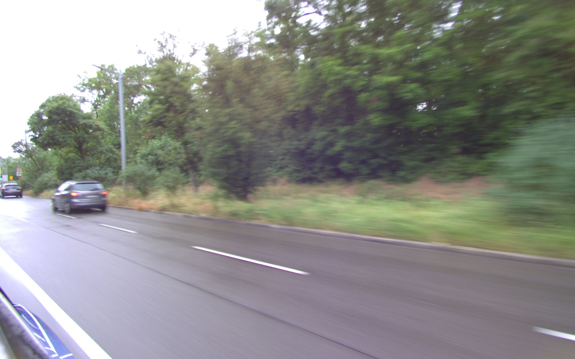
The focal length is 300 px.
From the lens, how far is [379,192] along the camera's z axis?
13805 millimetres

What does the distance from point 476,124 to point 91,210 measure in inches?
693

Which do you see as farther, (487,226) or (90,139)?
(90,139)

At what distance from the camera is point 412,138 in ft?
48.7

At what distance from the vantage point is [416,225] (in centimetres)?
693

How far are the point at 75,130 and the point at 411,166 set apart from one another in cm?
2541

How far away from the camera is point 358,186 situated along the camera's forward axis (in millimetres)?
16123

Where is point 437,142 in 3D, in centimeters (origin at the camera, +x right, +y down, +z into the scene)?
(807, -193, 1643)

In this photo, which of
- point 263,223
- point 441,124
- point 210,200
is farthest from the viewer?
point 441,124

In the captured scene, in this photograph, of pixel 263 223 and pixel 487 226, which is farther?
pixel 263 223

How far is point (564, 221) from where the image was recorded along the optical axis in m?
5.59

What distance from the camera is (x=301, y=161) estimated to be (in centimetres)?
1906

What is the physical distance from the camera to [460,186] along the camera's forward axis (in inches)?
491

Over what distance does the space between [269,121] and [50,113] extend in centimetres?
2010

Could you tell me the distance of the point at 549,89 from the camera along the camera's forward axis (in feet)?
34.9

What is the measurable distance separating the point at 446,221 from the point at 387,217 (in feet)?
4.42

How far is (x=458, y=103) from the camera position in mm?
14720

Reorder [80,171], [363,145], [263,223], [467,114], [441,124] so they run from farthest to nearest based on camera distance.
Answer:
[80,171] > [363,145] > [441,124] > [467,114] > [263,223]

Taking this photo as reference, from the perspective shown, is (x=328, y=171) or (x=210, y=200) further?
(x=328, y=171)

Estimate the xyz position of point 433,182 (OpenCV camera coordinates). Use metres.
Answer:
(6.54, 0.15, 13.73)

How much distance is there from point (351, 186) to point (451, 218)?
32.2 ft

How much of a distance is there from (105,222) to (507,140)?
17.8m

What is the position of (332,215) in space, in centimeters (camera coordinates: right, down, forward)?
(127, 100, 859)
